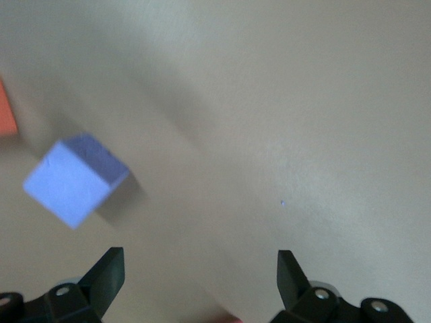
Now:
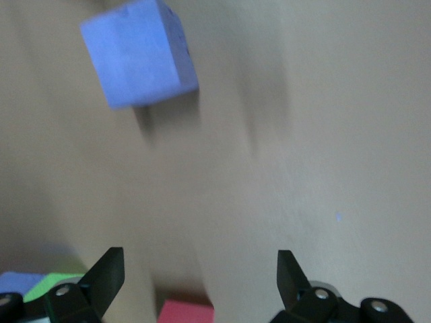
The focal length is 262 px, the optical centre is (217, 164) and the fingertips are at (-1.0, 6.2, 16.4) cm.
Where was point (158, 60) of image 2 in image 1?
[86, 180]
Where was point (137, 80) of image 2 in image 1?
[80, 200]
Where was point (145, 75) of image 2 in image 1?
[84, 194]
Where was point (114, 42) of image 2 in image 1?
[51, 185]
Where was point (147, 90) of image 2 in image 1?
[90, 202]
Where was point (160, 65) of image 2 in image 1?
[90, 182]
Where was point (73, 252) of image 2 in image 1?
out of view
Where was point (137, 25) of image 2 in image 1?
[61, 166]
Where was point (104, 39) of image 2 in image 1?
[44, 187]
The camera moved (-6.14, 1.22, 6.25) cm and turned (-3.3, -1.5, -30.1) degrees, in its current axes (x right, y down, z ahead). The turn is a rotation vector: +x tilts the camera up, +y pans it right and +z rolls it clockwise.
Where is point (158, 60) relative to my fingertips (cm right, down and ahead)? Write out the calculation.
Same point in image 1: (86, 180)
Lens distortion: small
With the camera's turn undone = (86, 180) rotated by (3.3, 1.5, 30.1) degrees = (107, 100)
Shift in x = 107 - 158 = -51 px
Pixels from centre = 107 - 217 = -110 px
Depth = (focal length · move right - pixels from centre · move ahead) / shift = (262 · (-6.14) - (-110) · 6.25) / (-51) = (-1608.68 - (-687.5)) / (-51) = -921.18 / (-51) = 18.1 cm
Right of the camera = (x - centre x) · depth / focal length = (158 - 217) · 18.1 / 262 = -4.1 cm
Down from the camera = (y - centre y) · depth / focal length = (60 - 164) · 18.1 / 262 = -7.2 cm
From the fingertips = (right, down, depth) - fingertips = (-4.1, -7.2, 18.1) - (-1.0, 6.2, 16.4) = (-3.1, -13.4, 1.7) cm
If I closed now, would that point be between the fingertips? no
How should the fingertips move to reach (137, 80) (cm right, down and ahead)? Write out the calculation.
Same point in image 1: (80, 200)
Lens distortion: small
With the camera's turn undone = (80, 200) rotated by (3.3, 1.5, 30.1) degrees = (92, 114)
Shift in x = 92 - 137 = -45 px
Pixels from centre = 92 - 217 = -125 px
Depth = (focal length · move right - pixels from centre · move ahead) / shift = (262 · (-6.14) - (-125) · 6.25) / (-45) = (-1608.68 - (-781.25)) / (-45) = -827.43 / (-45) = 18.4 cm
Right of the camera = (x - centre x) · depth / focal length = (137 - 217) · 18.4 / 262 = -5.6 cm
Down from the camera = (y - centre y) · depth / focal length = (80 - 164) · 18.4 / 262 = -5.9 cm
From the fingertips = (right, down, depth) - fingertips = (-5.6, -5.9, 18.4) - (-1.0, 6.2, 16.4) = (-4.6, -12.1, 2.0) cm
If I closed now, would that point be between the fingertips? no
